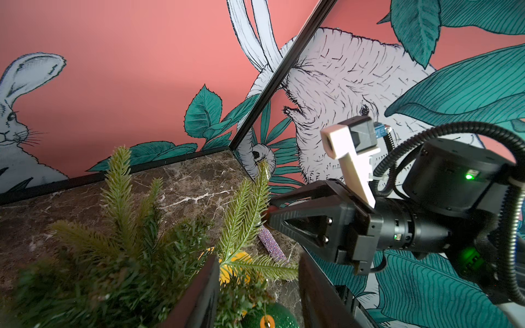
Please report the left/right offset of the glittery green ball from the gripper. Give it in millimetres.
19 mm right
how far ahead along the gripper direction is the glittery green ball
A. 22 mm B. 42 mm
A.
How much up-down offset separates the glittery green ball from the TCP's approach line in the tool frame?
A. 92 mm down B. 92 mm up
A.
